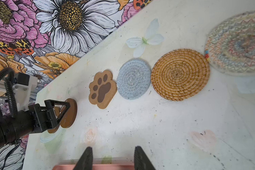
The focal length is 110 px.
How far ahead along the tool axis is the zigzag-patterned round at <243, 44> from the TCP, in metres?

0.135 metres

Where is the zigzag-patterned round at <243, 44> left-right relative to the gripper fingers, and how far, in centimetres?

right: 21.7 centimetres

